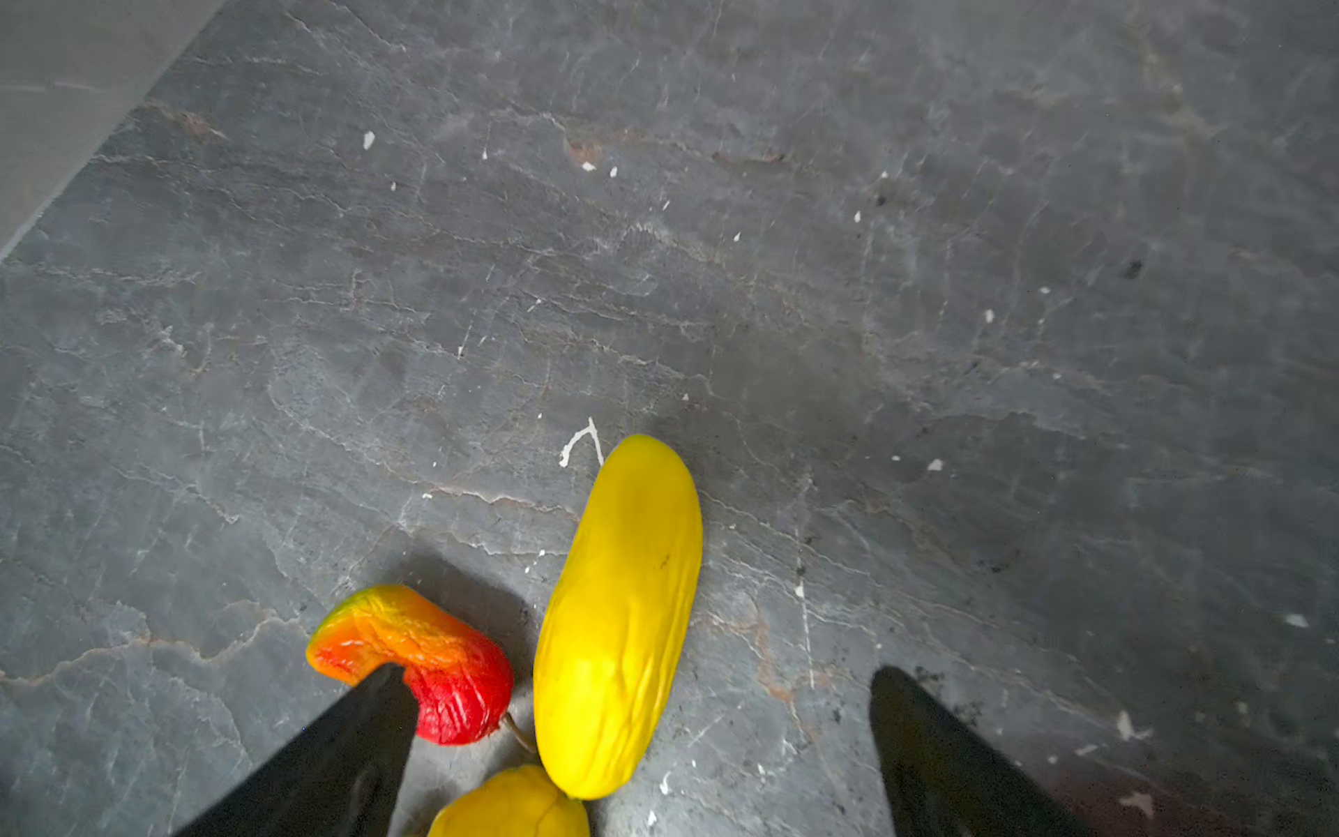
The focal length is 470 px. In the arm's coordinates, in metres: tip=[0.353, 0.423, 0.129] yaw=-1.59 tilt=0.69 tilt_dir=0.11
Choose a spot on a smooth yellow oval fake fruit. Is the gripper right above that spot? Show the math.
Smooth yellow oval fake fruit: pixel (616, 620)
Going straight down, the gripper lands at: (666, 613)
Error right in the image ≈ -0.018 m
Error up in the image ≈ -0.001 m
Image right, in the arm's axes = (cos(yaw), sin(yaw)) = (cos(-1.59), sin(-1.59)) = (-0.019, -1.000)
Image up, in the arm's axes = (-sin(yaw), cos(yaw)) = (1.000, -0.019)
Move = error right × image right + error up × image up = -0.018 × (-0.019, -1.000) + (-0.001) × (1.000, -0.019) = (-0.001, 0.018) m
New position = tip + move = (0.353, 0.423) + (-0.001, 0.018) = (0.352, 0.441) m
Length of the move = √((-0.001)² + 0.018²) = 0.018 m
Lined up (within 0.02 m)? 0.018 < 0.02, so yes
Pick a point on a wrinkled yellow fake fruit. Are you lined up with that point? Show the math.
Wrinkled yellow fake fruit: pixel (518, 803)
Going straight down, the gripper lands at: (666, 613)
Error right in the image ≈ -0.057 m
Error up in the image ≈ -0.066 m
Image right, in the arm's axes = (cos(yaw), sin(yaw)) = (cos(-1.59), sin(-1.59)) = (-0.019, -1.000)
Image up, in the arm's axes = (-sin(yaw), cos(yaw)) = (1.000, -0.019)
Move = error right × image right + error up × image up = -0.057 × (-0.019, -1.000) + (-0.066) × (1.000, -0.019) = (-0.065, 0.058) m
New position = tip + move = (0.353, 0.423) + (-0.065, 0.058) = (0.288, 0.481) m
Length of the move = √((-0.065)² + 0.058²) = 0.087 m
Lined up (within 0.02 m)? 0.087 ≥ 0.02, so no
